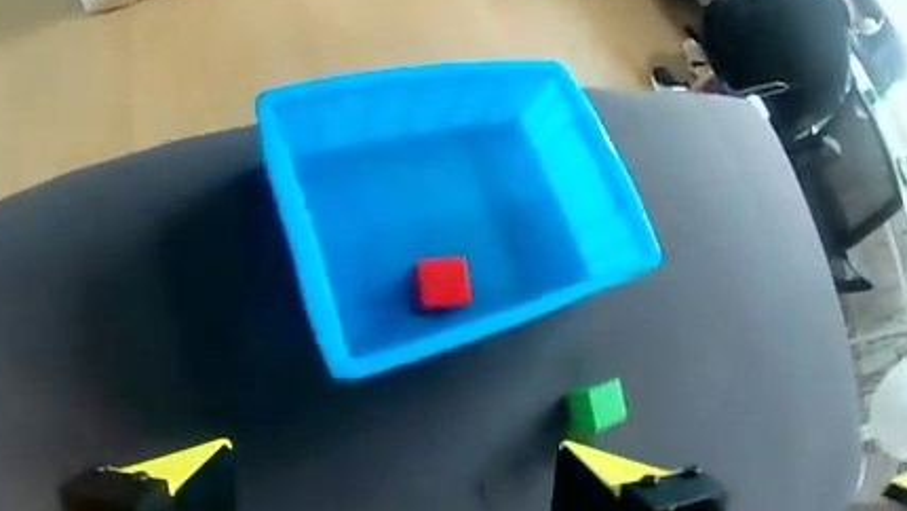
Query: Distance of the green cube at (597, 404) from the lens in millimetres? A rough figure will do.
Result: Approximately 269 mm.
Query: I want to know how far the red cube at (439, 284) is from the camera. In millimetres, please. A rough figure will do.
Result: Approximately 264 mm.
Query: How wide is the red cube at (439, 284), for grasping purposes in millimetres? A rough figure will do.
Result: Approximately 35 mm.
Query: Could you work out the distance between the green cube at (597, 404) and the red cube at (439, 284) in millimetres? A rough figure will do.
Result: Approximately 136 mm.
